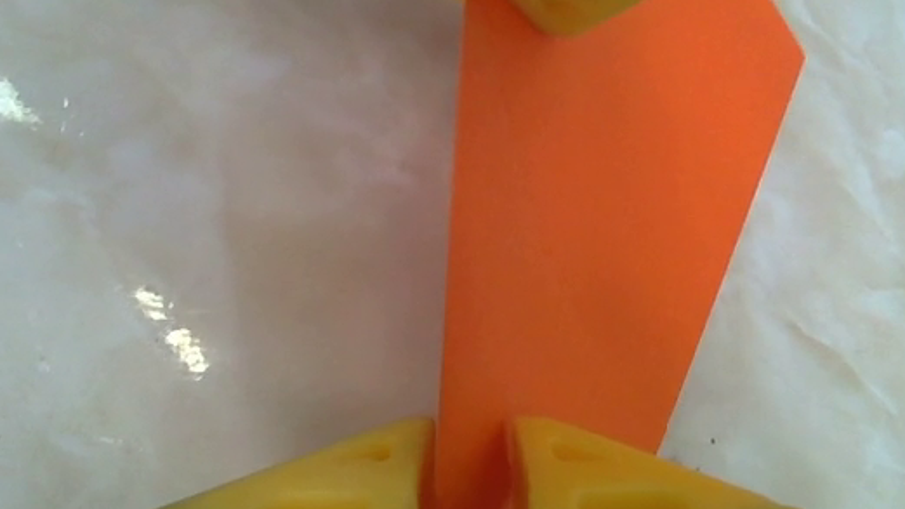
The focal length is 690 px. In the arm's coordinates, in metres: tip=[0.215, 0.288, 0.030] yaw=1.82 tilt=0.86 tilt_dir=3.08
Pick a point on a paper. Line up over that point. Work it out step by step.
Paper: pixel (612, 185)
Spot straight below the gripper: (477, 449)
Offset right in the image ≈ 0.027 m
Offset up in the image ≈ 0.044 m
Image right, in the arm's axes = (cos(yaw), sin(yaw)) = (cos(1.82), sin(1.82)) = (-0.247, 0.969)
Image up, in the arm's axes = (-sin(yaw), cos(yaw)) = (-0.969, -0.247)
Move = offset right × image right + offset up × image up = 0.027 × (-0.247, 0.969) + 0.044 × (-0.969, -0.247) = (-0.049, 0.015) m
New position = tip + move = (0.215, 0.288) + (-0.049, 0.015) = (0.166, 0.303) m
Length of the move = √((-0.049)² + 0.015²) = 0.051 m
Lined up to begin with (within 0.02 m)? 0.051 ≥ 0.02, so no
